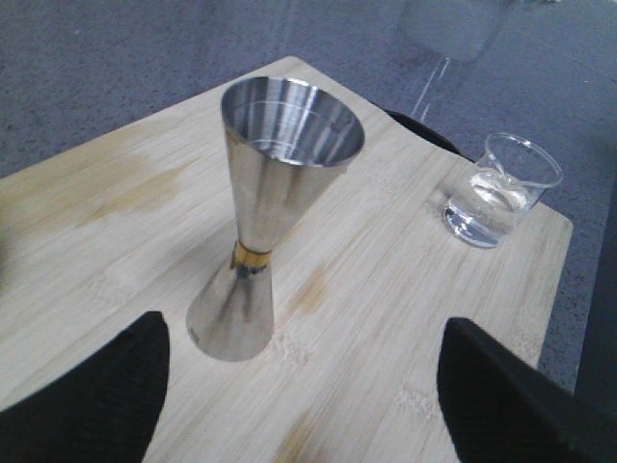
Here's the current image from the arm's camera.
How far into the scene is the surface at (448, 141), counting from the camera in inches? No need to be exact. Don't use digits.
seventeen inches
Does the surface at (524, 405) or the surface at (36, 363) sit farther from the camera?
the surface at (36, 363)
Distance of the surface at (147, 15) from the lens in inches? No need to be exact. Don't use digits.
eighteen inches
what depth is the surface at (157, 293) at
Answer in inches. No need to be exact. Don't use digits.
nine inches
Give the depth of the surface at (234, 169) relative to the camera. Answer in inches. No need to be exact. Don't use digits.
six inches
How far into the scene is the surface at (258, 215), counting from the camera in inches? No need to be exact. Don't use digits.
seven inches
